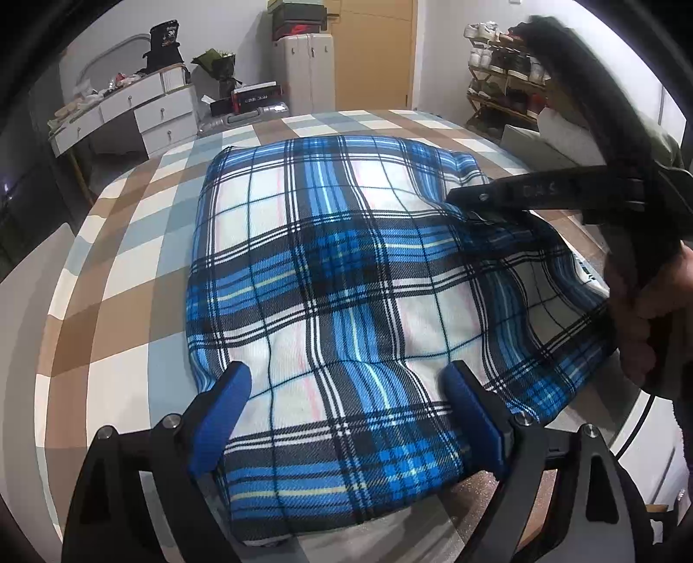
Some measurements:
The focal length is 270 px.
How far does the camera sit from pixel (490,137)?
118.0 cm
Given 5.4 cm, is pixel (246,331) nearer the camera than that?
no
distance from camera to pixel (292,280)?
13.3 cm
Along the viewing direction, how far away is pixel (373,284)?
12.9 cm
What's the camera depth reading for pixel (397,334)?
12.3 cm
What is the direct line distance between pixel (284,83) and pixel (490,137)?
123.4 cm
